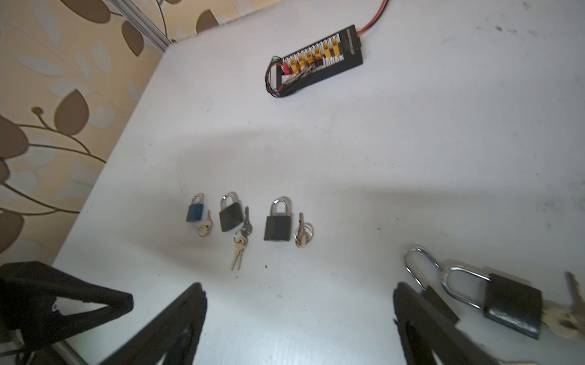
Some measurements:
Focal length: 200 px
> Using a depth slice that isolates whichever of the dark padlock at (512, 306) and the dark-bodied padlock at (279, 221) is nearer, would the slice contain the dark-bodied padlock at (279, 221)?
No
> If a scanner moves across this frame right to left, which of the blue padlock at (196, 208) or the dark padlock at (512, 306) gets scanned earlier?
The dark padlock
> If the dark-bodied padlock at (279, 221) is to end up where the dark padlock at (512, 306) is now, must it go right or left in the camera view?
Right
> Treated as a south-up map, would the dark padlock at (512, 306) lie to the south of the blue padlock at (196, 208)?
No
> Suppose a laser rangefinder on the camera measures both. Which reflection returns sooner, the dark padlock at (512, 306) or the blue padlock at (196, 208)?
The dark padlock
